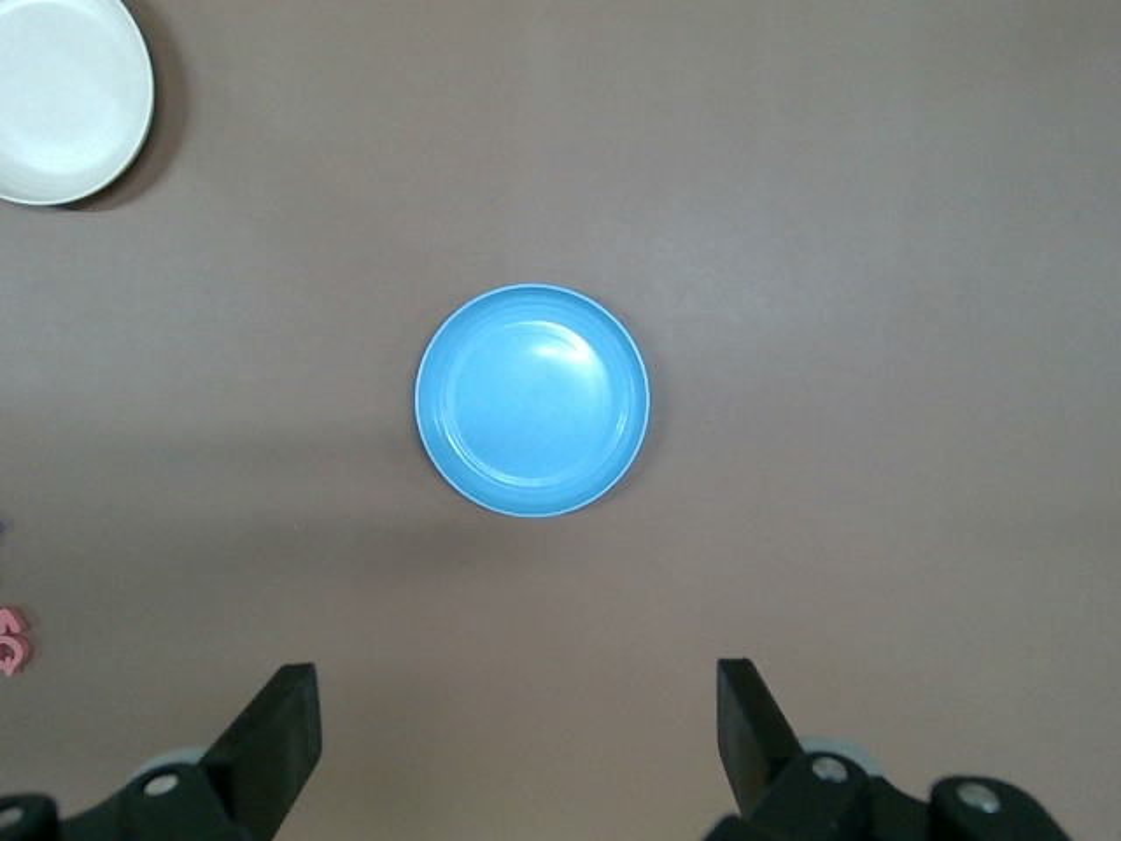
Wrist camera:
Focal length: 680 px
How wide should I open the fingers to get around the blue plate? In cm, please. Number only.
19.7

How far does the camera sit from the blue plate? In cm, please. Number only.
58.7

